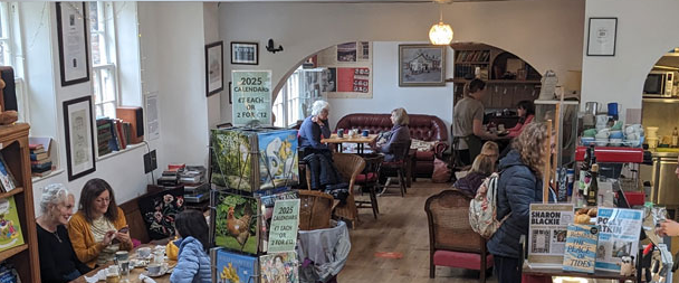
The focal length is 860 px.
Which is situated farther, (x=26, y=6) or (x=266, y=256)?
(x=26, y=6)

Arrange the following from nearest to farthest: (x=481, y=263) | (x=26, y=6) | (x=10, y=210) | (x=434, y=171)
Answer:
(x=10, y=210)
(x=26, y=6)
(x=481, y=263)
(x=434, y=171)

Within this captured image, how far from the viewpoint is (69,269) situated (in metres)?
5.70

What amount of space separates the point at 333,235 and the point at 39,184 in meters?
2.32

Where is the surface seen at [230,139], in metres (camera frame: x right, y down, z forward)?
(-0.57, -0.01, 4.45)

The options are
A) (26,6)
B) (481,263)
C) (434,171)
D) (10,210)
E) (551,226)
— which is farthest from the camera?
(434,171)

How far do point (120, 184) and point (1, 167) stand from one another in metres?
3.03

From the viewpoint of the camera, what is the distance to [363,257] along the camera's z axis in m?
8.79

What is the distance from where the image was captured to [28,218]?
5079 millimetres

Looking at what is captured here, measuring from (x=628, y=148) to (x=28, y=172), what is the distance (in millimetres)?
4685

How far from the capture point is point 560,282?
443 cm

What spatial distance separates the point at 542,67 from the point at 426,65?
4.62m

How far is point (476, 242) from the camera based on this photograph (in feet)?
25.7

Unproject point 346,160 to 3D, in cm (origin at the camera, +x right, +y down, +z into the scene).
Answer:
(8, 23, 1014)

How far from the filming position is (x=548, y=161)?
5.05 meters

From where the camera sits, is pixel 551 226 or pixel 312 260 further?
pixel 312 260

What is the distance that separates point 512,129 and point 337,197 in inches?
181

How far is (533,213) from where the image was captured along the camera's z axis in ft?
13.5

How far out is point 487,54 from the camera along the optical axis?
46.2 feet

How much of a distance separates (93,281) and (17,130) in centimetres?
118

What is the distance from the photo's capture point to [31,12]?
658 cm

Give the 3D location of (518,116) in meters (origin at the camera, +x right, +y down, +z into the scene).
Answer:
(2.79, -0.38, 13.44)
